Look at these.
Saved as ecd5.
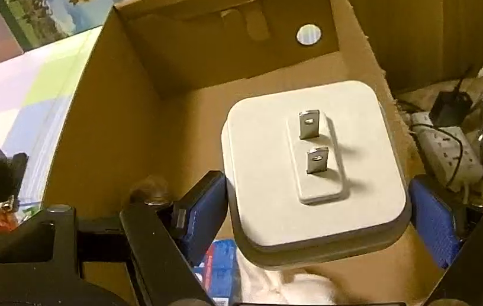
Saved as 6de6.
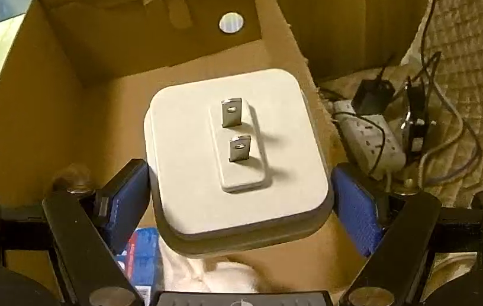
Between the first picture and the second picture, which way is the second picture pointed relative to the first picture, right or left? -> right
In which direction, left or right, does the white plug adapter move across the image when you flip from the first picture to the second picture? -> left
